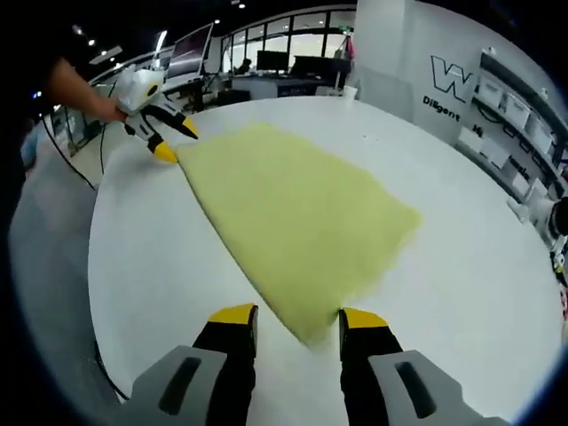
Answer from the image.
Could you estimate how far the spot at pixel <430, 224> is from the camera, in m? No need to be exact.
0.21 m or so.
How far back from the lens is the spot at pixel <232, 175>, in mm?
I'd estimate 245 mm.
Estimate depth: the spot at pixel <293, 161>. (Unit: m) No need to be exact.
It's 0.28 m away.
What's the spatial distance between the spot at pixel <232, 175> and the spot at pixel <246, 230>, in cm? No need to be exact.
Straight line: 10 cm.
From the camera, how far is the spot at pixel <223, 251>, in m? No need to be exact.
That's 0.16 m.
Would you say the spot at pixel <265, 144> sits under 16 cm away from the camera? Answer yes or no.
No
